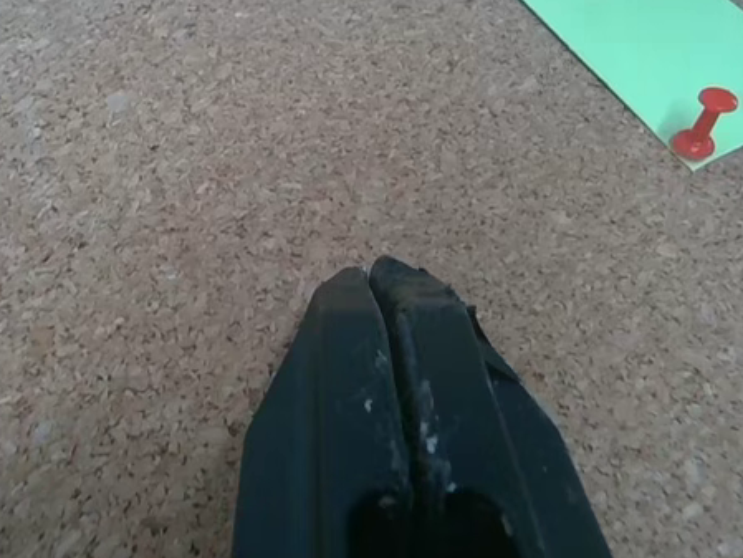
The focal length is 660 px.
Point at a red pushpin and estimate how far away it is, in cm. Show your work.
Pixel: (702, 123)
Edge pixels: (684, 158), (726, 90)
Size in the image = √((726 - 684)² + (158 - 90)²) = 80 px
Physical size ≈ 1.4 cm
Distance = focal length · physical size / size in the image = 660 · 1.4 / 80 = 11.5 cm
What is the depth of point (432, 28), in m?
0.15
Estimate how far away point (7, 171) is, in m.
0.12
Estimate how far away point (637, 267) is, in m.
0.11
